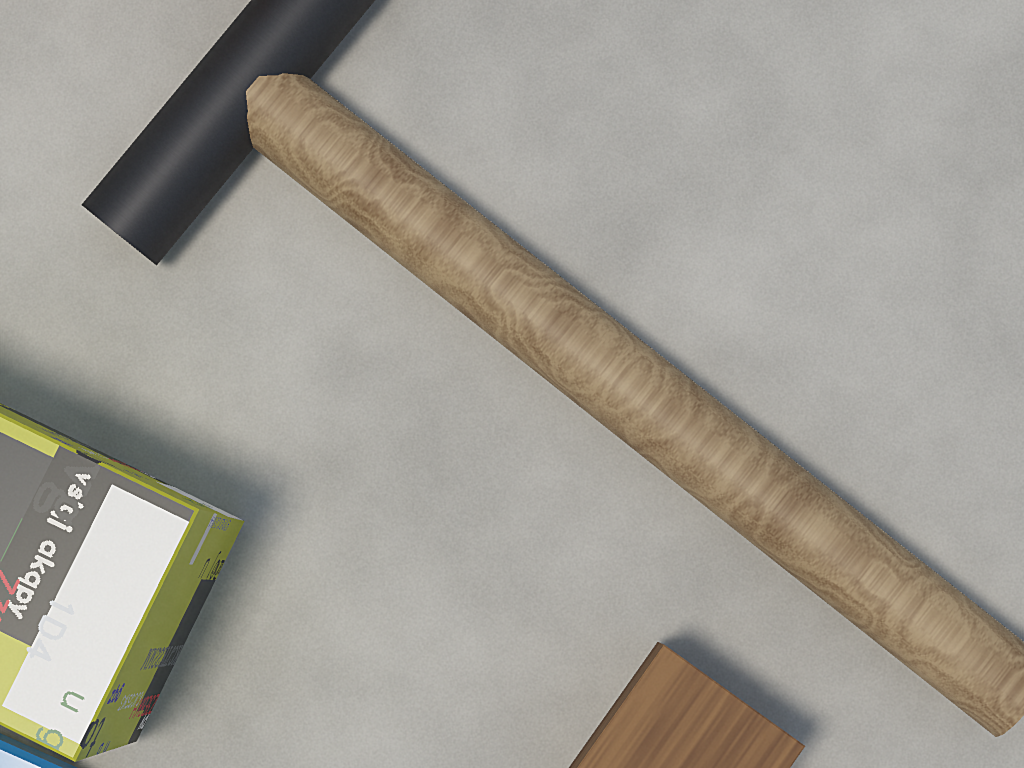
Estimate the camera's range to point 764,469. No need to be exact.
56 centimeters

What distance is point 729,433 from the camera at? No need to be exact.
56 centimeters

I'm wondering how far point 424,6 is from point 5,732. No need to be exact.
24 centimeters

